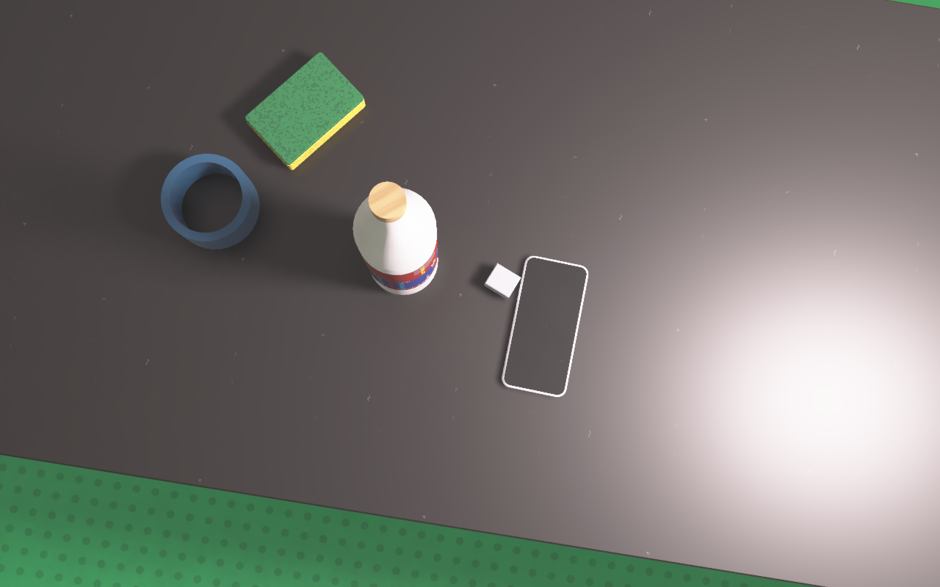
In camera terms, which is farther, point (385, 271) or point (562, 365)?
point (562, 365)

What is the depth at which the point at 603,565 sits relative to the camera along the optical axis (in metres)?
1.93

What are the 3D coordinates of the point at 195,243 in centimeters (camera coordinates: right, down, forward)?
(-29.4, -5.4, 105.6)

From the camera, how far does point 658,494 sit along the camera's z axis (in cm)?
105.6

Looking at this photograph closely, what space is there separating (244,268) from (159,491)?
101.3 cm

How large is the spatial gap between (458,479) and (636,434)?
198 mm

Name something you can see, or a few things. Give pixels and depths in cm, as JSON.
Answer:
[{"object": "bottle", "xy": [397, 238], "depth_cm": 85.1}]

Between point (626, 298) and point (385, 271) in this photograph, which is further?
point (626, 298)

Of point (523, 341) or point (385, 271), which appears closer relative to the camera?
point (385, 271)

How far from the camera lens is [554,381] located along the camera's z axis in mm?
1061

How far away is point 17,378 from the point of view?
41.54 inches

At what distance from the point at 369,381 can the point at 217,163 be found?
11.11 inches

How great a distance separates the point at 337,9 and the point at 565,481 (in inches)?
23.06

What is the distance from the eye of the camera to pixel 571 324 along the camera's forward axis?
1069mm

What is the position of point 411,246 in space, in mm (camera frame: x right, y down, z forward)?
(-52, -42, 869)

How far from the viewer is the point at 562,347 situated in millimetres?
1066

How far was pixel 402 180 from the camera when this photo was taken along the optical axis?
1.09 meters

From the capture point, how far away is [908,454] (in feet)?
3.50
